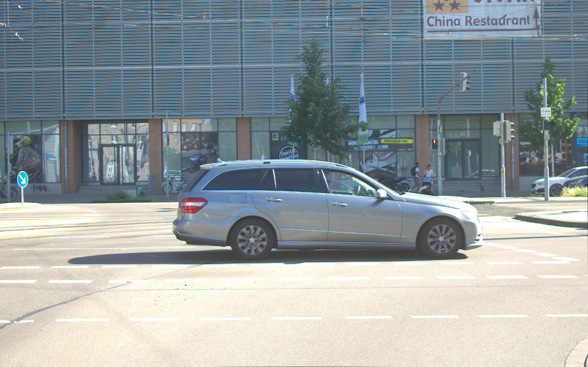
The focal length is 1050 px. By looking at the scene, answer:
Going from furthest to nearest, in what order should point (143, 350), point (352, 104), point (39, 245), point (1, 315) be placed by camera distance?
point (352, 104) → point (39, 245) → point (1, 315) → point (143, 350)

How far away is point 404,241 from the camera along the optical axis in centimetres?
1595

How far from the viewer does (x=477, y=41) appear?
62.1m

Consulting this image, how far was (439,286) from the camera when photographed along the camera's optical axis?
12.8 m

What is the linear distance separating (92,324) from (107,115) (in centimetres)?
5439

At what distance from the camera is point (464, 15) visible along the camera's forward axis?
61980 mm

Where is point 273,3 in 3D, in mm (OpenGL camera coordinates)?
(-1142, 10466, -62751)

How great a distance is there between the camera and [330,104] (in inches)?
2123

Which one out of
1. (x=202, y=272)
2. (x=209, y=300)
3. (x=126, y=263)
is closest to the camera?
(x=209, y=300)

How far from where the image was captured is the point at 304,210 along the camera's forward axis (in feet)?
51.4

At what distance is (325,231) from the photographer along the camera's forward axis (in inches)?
618

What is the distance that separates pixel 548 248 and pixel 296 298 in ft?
24.9

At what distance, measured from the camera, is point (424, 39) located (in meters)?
62.2

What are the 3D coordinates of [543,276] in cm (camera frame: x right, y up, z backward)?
(337, -129, -1407)

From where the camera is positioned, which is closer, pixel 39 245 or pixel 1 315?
pixel 1 315

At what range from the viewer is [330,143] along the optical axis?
179 feet

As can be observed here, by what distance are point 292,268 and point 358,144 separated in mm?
40733

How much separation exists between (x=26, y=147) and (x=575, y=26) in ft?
111

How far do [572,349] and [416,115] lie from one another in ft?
179

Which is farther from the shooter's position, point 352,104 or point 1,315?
point 352,104

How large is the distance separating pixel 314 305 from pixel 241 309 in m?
0.84

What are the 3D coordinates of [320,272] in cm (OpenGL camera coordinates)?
(39, -125, -1422)

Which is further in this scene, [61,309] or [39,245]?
[39,245]
